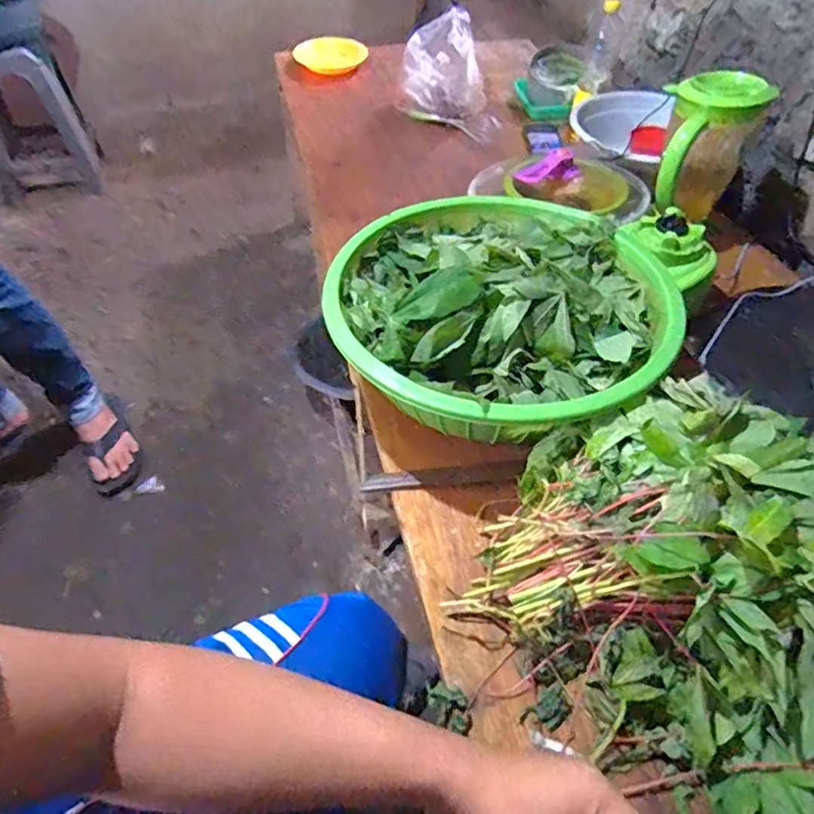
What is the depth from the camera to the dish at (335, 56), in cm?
157.7
